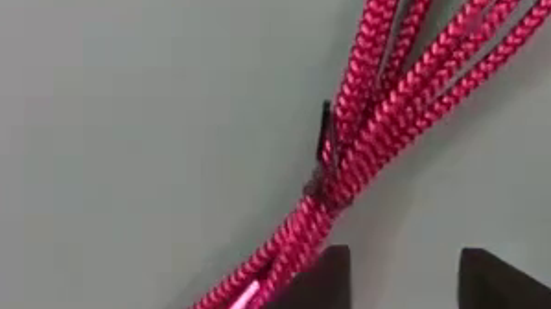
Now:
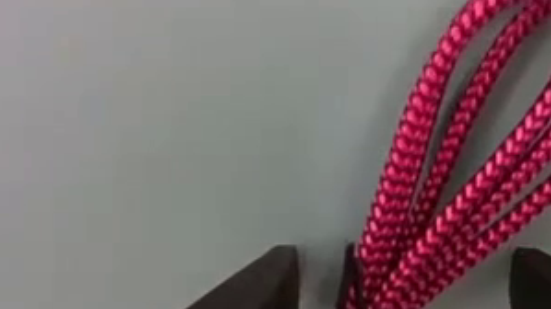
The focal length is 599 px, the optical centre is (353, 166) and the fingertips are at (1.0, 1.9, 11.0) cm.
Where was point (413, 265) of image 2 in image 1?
[379, 122]
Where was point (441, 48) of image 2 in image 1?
out of view
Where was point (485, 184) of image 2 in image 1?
[440, 52]
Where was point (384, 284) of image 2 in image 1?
[355, 139]
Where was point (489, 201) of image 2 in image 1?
[443, 67]
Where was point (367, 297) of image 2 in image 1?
[341, 150]
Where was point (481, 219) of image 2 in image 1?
[438, 83]
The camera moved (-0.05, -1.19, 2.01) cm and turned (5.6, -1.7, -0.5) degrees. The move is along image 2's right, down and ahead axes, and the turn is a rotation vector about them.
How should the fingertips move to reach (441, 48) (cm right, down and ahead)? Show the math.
In image 1: out of view, so can't triangulate
Estimated depth ≈ 9.9 cm
Right of the camera = (x − centre x) × depth / focal length = (441 − 353) × 9.9 / 599 = 1.5 cm
Down from the camera = (y − centre y) × depth / focal length = (48 − 166) × 9.9 / 599 = -2.0 cm
From the fingertips = (right, down, depth) − fingertips = (1.5, -2.0, 9.9) − (1.0, 1.9, 11.0) = (0.5, -3.9, -1.1) cm
Between the fingers? no
